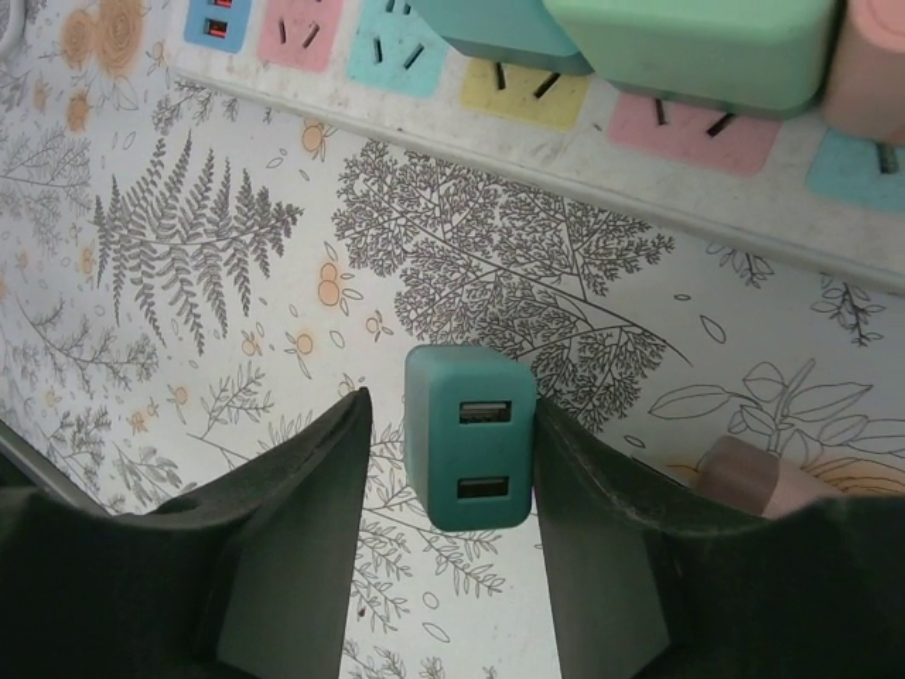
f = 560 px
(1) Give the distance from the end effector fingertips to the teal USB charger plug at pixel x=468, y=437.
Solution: around 2.1 cm
